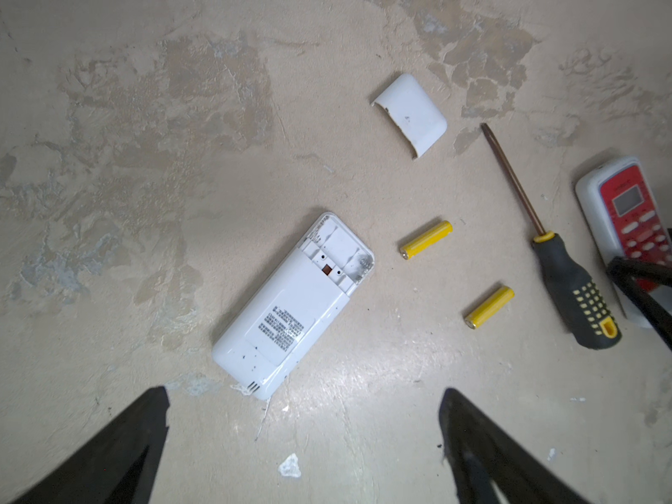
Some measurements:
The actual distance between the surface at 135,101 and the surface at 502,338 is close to 33.5 cm.
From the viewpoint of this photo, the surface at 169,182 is 18.8 cm away.
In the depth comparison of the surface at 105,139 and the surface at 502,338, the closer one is the surface at 105,139.
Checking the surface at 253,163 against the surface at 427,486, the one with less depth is the surface at 253,163.
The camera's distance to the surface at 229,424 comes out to 20.5 cm.
